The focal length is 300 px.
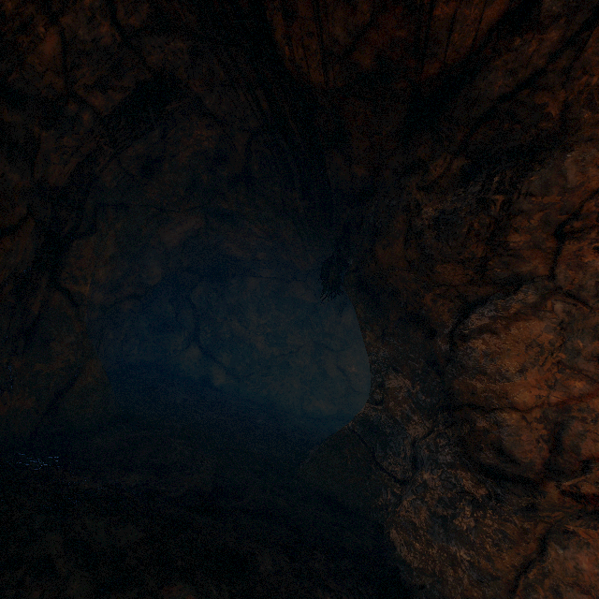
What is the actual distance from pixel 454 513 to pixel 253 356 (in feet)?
26.8

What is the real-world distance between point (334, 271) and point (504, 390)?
12.7 ft

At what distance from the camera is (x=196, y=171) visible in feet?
18.2

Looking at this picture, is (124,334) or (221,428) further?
(124,334)

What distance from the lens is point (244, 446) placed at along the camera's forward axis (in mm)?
5395

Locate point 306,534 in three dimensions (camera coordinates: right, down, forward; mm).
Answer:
(74, 2473, 3146)

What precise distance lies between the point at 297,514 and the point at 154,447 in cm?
220

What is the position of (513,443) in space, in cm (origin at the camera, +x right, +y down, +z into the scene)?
(196, 132, 275)

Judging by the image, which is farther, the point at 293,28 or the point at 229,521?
the point at 229,521

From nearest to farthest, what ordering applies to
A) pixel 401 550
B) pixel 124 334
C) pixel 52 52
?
pixel 52 52
pixel 401 550
pixel 124 334

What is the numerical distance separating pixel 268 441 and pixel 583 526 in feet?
15.6

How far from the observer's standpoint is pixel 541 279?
9.50ft

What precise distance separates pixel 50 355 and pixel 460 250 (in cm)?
536

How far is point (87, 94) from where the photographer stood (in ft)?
10.3

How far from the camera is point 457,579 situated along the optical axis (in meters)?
2.55

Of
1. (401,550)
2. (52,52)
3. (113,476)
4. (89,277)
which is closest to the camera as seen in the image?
(52,52)

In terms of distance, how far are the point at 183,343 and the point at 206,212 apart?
15.8ft

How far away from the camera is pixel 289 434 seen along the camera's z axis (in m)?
7.10

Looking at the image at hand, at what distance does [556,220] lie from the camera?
2695 millimetres

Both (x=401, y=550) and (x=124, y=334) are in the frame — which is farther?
(x=124, y=334)

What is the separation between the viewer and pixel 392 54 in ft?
8.75

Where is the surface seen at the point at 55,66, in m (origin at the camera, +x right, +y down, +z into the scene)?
(-2.14, -2.04, 2.63)

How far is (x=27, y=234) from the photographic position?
115 inches
